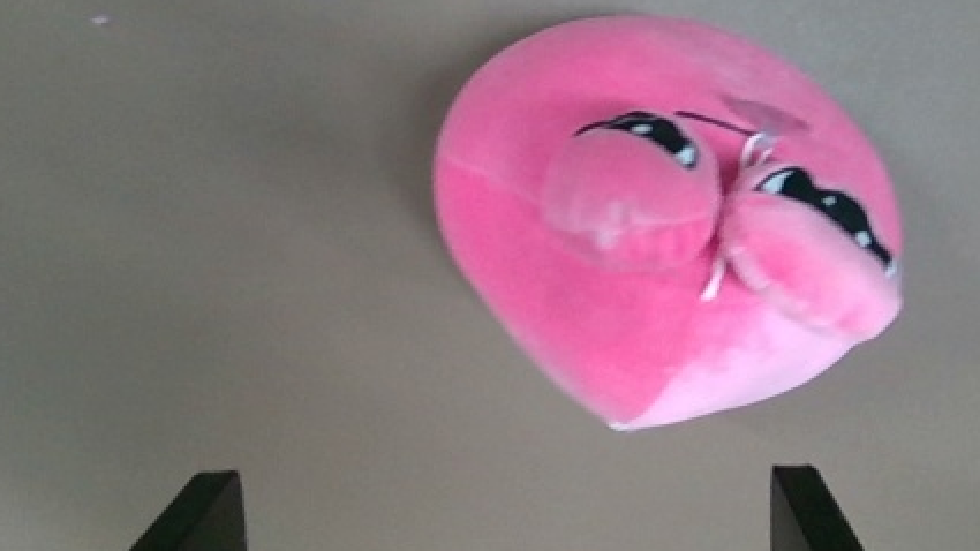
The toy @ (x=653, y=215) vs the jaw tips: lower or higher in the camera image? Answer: higher
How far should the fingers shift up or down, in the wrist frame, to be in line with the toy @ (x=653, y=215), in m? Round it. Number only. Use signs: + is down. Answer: -0.04
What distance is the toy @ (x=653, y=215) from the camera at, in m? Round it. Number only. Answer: 0.24
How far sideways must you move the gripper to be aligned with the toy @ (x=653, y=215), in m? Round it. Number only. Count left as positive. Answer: -0.03
